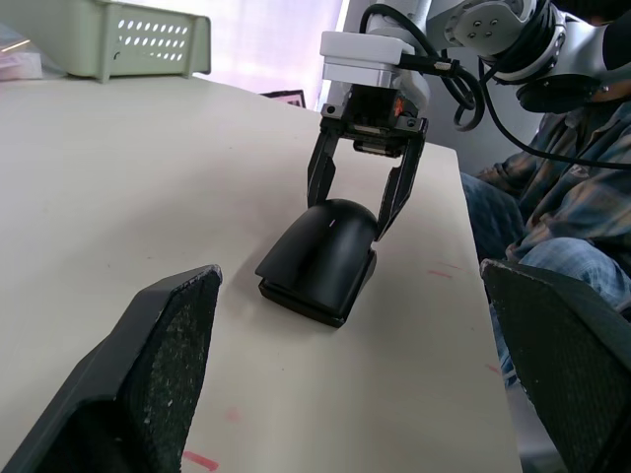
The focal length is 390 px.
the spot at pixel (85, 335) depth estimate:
18.0 centimeters
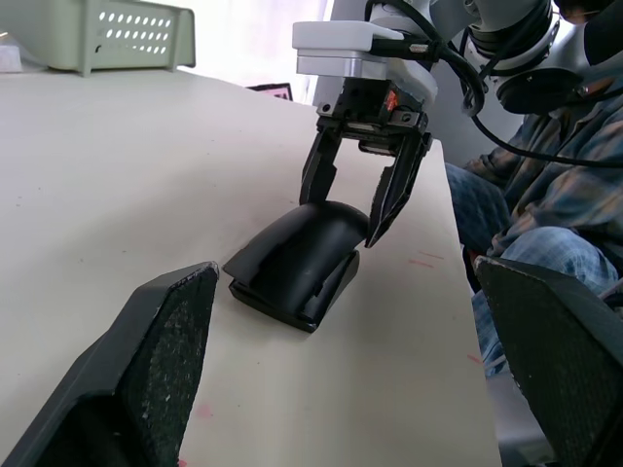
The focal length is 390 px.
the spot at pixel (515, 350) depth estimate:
8.5 centimeters
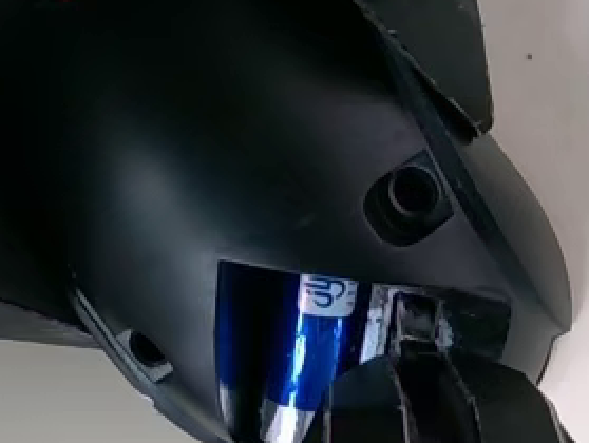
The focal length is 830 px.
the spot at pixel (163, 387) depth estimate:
10.7 centimeters
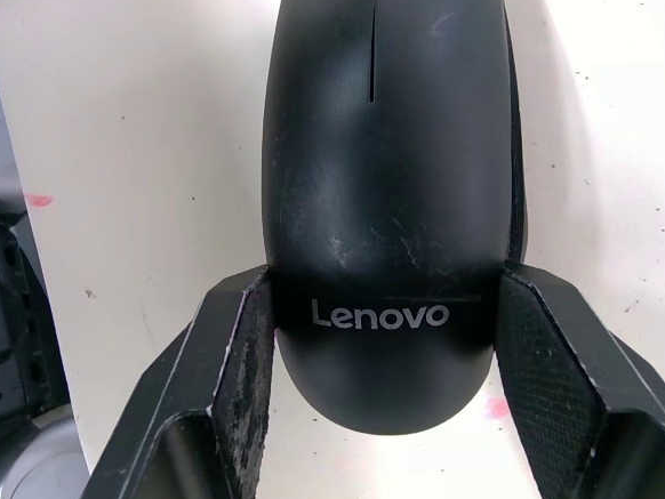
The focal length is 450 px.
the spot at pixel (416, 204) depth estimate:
8.1 centimeters
